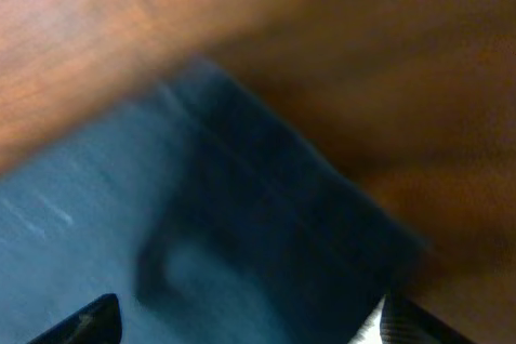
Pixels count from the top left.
fingers-to-blue cloth seen at x=183, y=210 vertical offset, tool frame: up 0.7 in
the blue cloth seen at x=183, y=210 side-to-side offset from the gripper axis: left 0.9 in
tool tip to the blue cloth seen at x=183, y=210 along axis: 1.3 in
